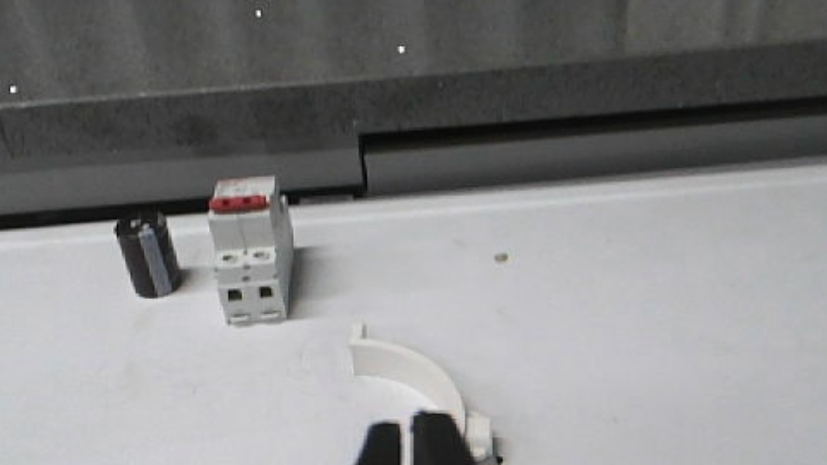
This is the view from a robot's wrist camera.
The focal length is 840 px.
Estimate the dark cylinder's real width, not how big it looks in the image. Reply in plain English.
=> The dark cylinder: about 2.8 centimeters.
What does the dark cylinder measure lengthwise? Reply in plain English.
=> Maybe 5.2 centimeters.
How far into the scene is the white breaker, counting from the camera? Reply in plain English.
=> That's 45.8 centimeters.
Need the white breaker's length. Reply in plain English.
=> Roughly 8.1 centimeters at its longest.
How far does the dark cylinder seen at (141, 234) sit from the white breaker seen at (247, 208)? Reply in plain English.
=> Around 7.7 centimeters.
